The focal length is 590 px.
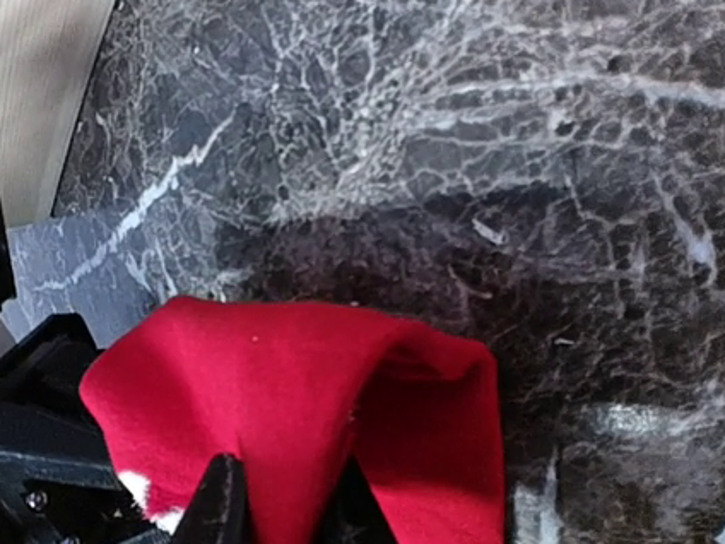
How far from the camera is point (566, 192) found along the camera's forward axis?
7.5cm

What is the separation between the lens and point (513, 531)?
0.309 feet

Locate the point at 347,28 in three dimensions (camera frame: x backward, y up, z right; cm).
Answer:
(-9.5, 4.2, -0.2)

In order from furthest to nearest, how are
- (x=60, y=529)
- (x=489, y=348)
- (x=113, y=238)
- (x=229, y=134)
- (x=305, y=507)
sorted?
(x=113, y=238) > (x=60, y=529) > (x=229, y=134) > (x=489, y=348) > (x=305, y=507)

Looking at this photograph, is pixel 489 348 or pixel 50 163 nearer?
pixel 489 348

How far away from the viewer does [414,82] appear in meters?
0.088

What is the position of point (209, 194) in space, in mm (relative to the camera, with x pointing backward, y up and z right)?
(-142, 19, -38)

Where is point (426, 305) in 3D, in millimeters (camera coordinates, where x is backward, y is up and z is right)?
(-98, -6, 11)

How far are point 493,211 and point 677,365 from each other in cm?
3.4

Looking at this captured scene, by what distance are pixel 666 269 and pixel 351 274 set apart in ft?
0.194

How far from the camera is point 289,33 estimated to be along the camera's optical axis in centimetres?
10.6

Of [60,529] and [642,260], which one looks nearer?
[642,260]

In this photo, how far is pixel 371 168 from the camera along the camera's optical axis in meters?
0.100

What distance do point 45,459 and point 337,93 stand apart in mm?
118

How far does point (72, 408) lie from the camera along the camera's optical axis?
159 mm

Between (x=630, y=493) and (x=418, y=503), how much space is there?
0.040m

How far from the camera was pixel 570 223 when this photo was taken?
76 millimetres

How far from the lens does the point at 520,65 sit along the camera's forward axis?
0.245ft

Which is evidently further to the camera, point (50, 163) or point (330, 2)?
point (50, 163)

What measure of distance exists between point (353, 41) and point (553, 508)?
0.084m

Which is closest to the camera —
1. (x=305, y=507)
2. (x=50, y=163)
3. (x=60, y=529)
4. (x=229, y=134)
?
(x=305, y=507)

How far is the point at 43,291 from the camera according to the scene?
1.048 ft
